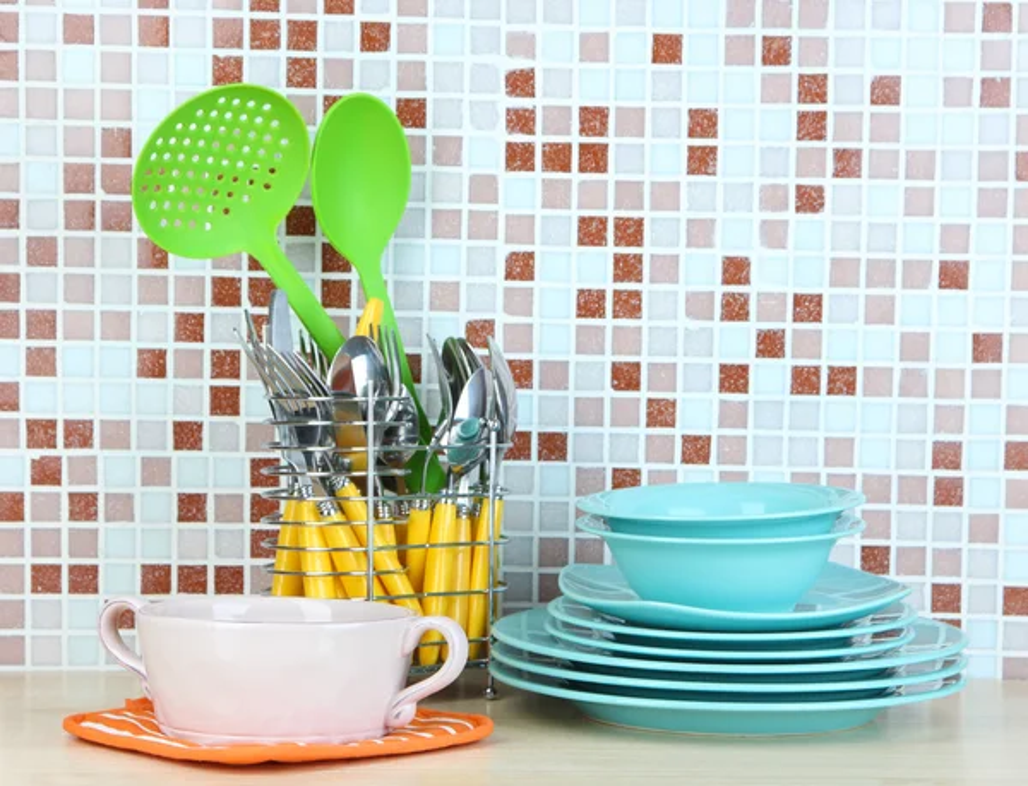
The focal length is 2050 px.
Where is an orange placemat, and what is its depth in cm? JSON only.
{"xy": [167, 747], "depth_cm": 101.4}
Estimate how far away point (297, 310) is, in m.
1.221
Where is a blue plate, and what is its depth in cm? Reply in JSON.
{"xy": [723, 709], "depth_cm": 106.6}
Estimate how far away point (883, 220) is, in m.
1.303
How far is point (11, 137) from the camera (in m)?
1.287
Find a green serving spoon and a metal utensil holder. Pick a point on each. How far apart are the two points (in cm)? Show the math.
Green serving spoon: pixel (369, 213), depth ≈ 126.0 cm
Metal utensil holder: pixel (377, 504), depth ≈ 117.3 cm
Difference in the image plane ≈ 17.5 cm
Depth difference = 126.0 − 117.3 = 8.7 cm
Straight-line distance = √(difference in the image plane² + depth difference²) = √(17.5² + 8.7²) = 19.5 cm
